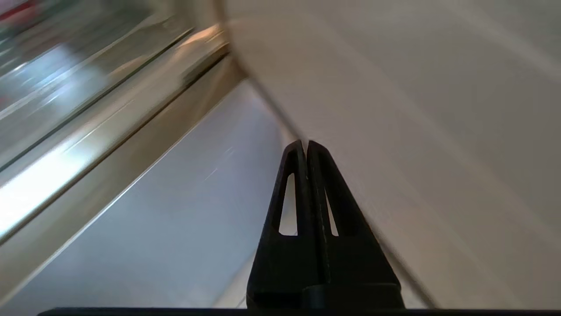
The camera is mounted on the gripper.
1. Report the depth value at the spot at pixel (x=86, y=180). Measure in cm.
35.9 centimeters
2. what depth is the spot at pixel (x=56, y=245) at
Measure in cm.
32.0 centimeters
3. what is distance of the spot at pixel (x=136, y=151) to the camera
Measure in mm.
379 millimeters
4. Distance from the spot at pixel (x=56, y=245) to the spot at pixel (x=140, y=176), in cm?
11.5 centimeters
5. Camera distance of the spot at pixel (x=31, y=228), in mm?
330 millimeters
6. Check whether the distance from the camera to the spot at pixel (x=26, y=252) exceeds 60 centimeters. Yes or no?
no
